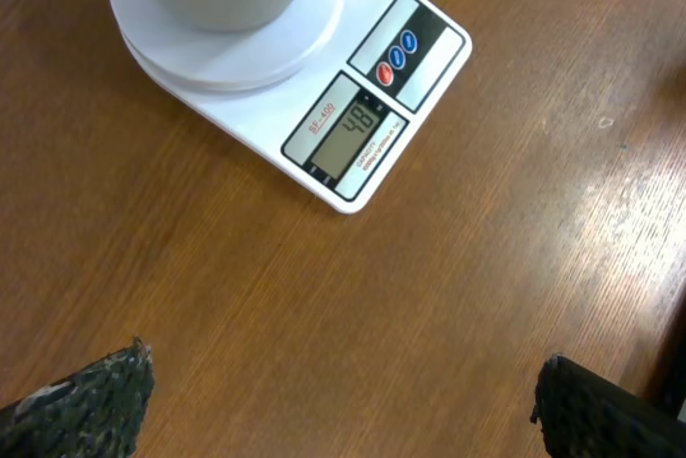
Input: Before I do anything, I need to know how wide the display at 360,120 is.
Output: about 2 centimetres
